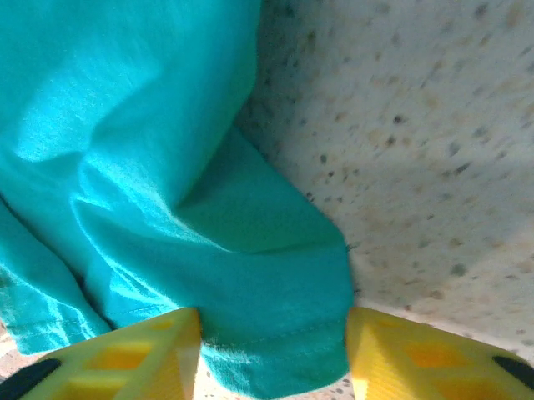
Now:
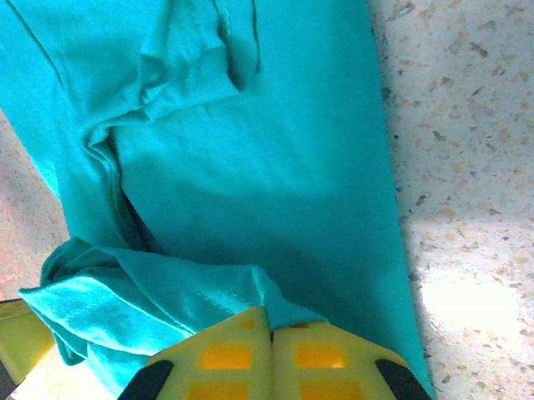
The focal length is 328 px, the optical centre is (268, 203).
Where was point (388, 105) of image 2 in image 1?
moved
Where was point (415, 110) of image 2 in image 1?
moved
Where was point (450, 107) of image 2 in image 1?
moved
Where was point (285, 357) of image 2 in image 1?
on the gripper
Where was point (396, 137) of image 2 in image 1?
moved
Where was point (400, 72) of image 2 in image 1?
moved
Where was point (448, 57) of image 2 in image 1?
moved
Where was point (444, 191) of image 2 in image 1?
moved
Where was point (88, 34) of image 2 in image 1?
out of view
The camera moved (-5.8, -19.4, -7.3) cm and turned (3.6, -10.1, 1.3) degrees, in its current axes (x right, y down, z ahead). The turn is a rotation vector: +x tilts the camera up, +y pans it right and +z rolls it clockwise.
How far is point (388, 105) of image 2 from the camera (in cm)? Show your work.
Match in image 1: it moved, so can't triangulate
Depth by eye ~ 9.6 cm
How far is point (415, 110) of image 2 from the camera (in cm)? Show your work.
Match in image 1: it moved, so can't triangulate
Depth by eye ~ 9.2 cm
